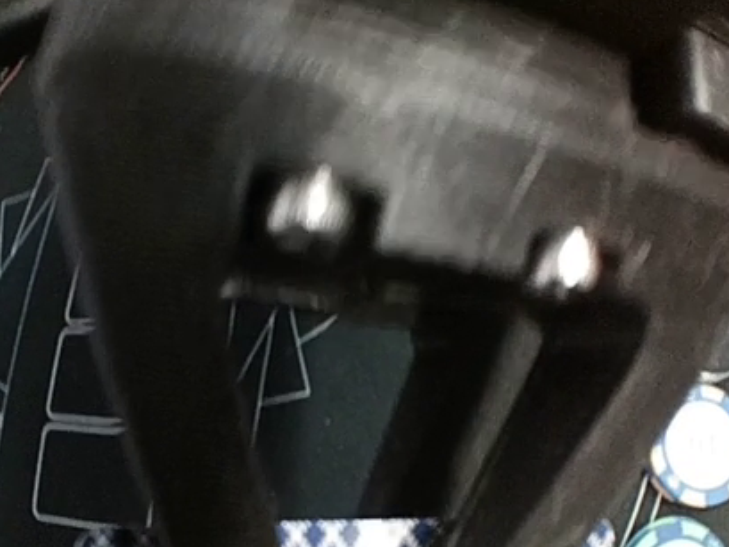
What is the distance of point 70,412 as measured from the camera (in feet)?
0.614

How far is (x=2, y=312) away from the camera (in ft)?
0.676

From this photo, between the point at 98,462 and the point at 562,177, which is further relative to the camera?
the point at 98,462

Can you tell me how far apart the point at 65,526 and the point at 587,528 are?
0.592ft

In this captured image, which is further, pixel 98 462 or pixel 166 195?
pixel 98 462

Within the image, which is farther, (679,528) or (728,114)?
(679,528)

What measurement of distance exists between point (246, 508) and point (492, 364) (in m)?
0.058

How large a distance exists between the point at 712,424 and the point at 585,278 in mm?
166

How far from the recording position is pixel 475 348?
0.300ft

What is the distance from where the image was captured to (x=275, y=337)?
0.196 metres

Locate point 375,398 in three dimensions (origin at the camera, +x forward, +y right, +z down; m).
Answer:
(0.185, 0.003, 0.039)

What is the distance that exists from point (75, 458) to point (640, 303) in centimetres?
19.1

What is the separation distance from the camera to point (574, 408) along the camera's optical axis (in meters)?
0.048

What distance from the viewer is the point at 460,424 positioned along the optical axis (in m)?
0.089

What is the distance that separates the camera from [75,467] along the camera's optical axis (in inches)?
7.02

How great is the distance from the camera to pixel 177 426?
0.120 ft

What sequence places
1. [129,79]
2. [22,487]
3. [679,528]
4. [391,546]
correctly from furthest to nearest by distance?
[22,487] → [679,528] → [391,546] → [129,79]

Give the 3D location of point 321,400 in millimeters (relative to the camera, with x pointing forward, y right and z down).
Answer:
(186, -14, 40)

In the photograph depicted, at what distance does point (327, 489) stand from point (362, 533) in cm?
12.2

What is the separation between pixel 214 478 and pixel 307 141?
0.023m

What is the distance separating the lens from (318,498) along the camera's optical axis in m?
0.172

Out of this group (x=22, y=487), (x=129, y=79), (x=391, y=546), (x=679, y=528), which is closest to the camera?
(x=129, y=79)

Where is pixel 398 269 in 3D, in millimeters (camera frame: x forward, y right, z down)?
(40, 2, 0)
